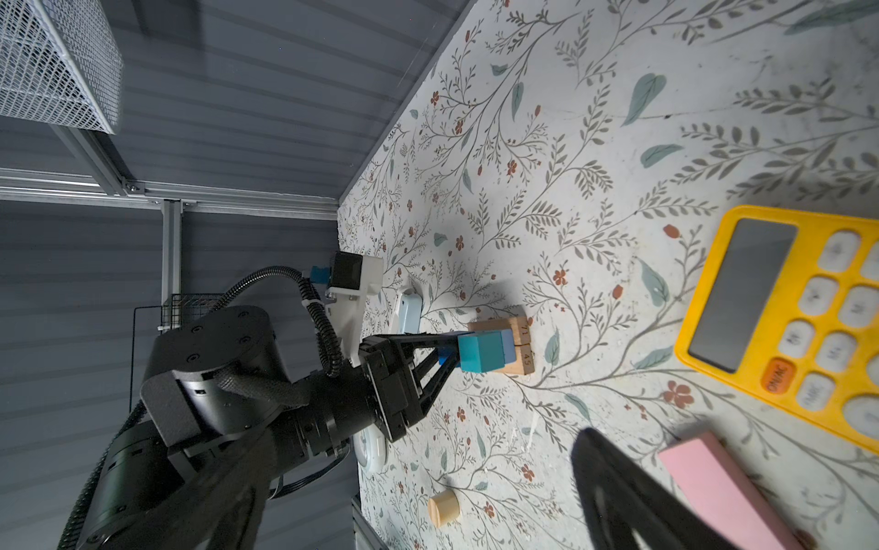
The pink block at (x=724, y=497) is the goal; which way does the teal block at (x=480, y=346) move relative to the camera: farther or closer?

closer

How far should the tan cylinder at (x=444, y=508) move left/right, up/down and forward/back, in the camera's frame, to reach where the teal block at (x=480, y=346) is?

right: 2.3cm / up: 22.1cm / back: 12.2cm

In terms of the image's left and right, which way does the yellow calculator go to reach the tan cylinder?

left

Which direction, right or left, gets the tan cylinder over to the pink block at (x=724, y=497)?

right

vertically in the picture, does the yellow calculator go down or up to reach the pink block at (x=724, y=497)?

down

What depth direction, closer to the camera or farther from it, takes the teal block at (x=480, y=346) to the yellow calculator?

closer

